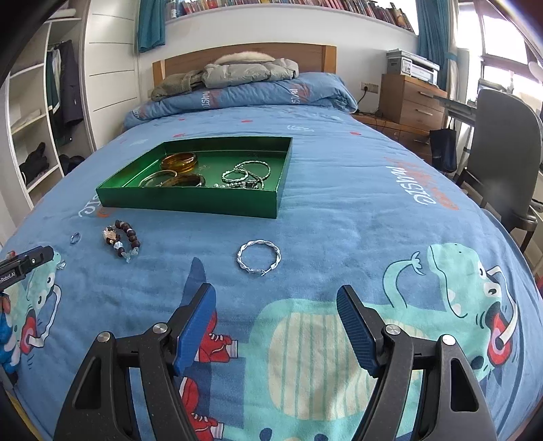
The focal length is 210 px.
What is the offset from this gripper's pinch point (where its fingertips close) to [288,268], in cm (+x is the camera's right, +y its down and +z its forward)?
(0.9, -0.5, 4.9)

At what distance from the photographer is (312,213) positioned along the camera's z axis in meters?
0.237

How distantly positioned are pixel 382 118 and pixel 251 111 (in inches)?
45.19

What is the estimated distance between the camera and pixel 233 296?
156 millimetres

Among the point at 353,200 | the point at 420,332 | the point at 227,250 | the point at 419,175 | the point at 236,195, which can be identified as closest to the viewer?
the point at 420,332

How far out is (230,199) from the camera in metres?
0.221

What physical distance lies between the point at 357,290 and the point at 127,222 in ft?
0.920

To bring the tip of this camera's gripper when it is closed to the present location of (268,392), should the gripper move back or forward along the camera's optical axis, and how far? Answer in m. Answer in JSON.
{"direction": "back", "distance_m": 0.024}

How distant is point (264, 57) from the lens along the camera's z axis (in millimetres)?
1079

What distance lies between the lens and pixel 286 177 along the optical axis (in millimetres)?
307

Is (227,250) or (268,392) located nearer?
(268,392)

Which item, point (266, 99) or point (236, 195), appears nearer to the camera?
point (236, 195)

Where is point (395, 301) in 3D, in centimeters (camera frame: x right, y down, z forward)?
(9.8, 5.8, 14.5)

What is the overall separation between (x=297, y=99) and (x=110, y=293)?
1.303m

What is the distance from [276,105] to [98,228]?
1.176 meters

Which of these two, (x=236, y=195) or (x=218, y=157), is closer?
(x=236, y=195)

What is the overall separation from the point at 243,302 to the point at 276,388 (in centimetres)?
7.0

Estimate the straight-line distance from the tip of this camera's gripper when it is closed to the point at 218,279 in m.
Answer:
0.063

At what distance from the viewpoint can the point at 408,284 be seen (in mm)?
156

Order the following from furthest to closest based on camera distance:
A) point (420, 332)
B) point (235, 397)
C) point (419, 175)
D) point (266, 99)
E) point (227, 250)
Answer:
point (266, 99) → point (419, 175) → point (227, 250) → point (420, 332) → point (235, 397)

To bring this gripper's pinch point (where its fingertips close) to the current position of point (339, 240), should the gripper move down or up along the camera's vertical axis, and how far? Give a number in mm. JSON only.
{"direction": "up", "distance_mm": 28}

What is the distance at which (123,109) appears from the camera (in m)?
1.193

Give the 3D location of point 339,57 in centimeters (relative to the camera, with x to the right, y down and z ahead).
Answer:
(53.4, -146.6, 125.0)

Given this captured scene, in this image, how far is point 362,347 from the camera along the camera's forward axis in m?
0.074

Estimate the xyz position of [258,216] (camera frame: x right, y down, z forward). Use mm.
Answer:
(-20, -17, 230)

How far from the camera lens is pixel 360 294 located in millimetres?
153

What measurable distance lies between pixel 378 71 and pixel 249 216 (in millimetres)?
2006
